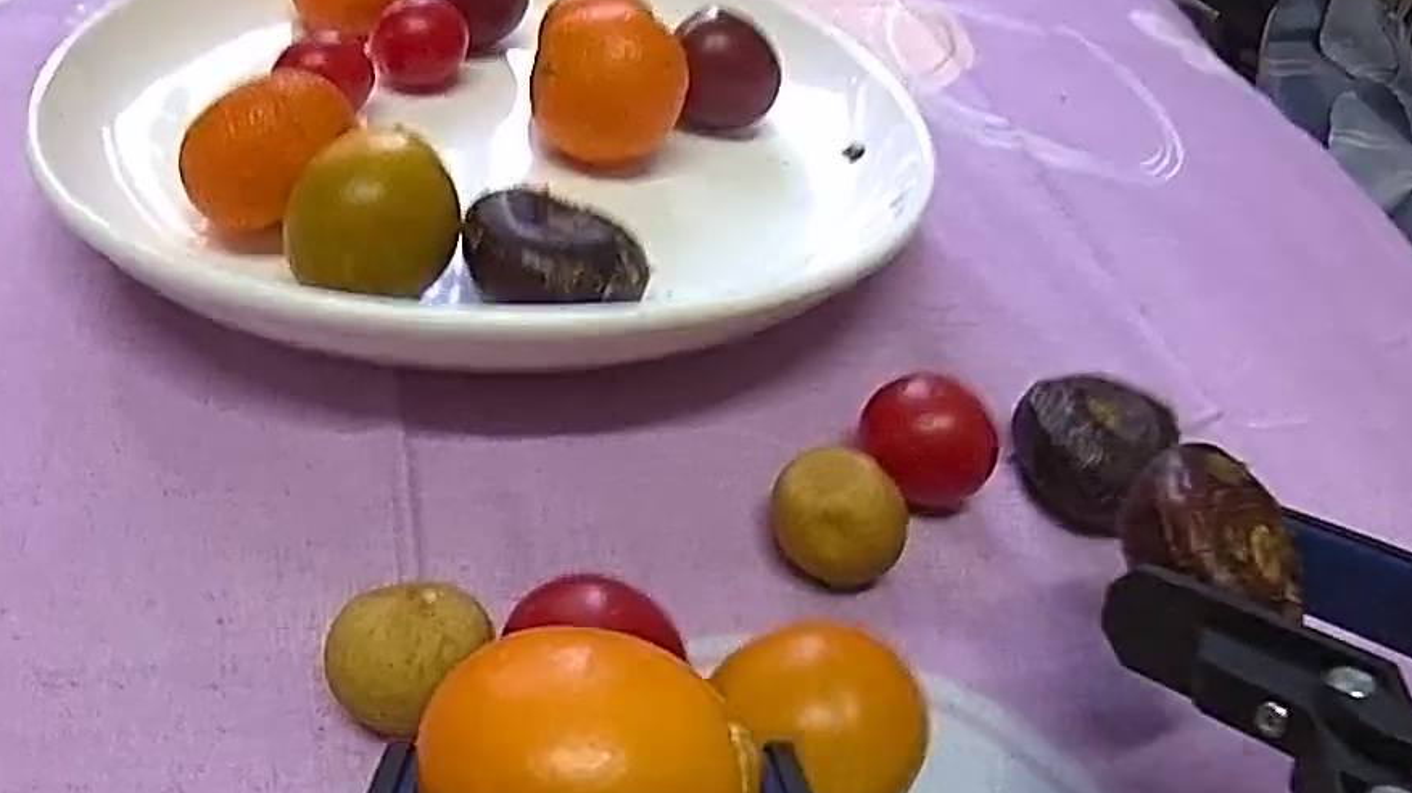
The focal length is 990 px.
Between the small yellow fruit near (x=836, y=510) and the orange fruit near (x=585, y=779), the one closer to the camera is the orange fruit.
The width across the small yellow fruit near (x=836, y=510) works out to 2.9cm.
Of the white plate near (x=755, y=227) and the red tomato near (x=934, y=438), the more distant from the viewpoint is the white plate.
